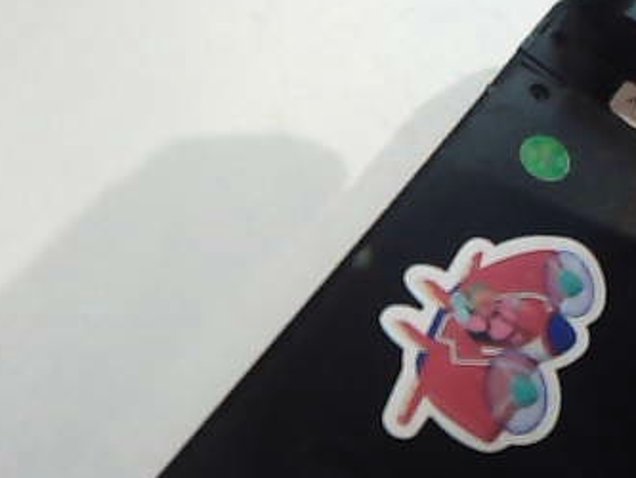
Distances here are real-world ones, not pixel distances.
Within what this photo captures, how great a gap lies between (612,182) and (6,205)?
0.362ft

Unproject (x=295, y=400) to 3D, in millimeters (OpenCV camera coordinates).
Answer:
(-3, 24, 128)

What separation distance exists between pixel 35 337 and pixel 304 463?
5.8 centimetres

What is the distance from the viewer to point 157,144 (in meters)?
0.17

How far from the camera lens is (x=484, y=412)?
13.2cm

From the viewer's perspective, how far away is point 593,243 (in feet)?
0.49

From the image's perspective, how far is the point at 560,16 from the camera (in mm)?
175

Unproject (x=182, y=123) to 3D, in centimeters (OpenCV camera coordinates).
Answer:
(-2.7, -2.3, 17.8)

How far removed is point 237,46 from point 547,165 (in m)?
0.07

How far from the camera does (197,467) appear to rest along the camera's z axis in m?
0.12

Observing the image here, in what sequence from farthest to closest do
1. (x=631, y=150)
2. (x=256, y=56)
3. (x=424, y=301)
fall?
1. (x=256, y=56)
2. (x=631, y=150)
3. (x=424, y=301)

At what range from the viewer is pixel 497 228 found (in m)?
0.15

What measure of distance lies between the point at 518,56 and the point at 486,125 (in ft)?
0.06

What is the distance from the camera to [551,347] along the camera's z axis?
14.0 centimetres

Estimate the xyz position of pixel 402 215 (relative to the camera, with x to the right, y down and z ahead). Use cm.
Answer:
(1.4, -0.4, 14.8)

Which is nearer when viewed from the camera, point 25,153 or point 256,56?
point 25,153

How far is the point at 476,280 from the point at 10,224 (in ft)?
0.28

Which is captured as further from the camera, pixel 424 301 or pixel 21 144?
pixel 21 144

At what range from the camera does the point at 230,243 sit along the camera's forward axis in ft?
0.56

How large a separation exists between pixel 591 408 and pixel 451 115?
0.08m

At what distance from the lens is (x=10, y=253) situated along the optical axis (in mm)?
159

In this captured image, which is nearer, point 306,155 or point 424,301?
point 424,301

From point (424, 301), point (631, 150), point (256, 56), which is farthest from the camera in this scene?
point (256, 56)
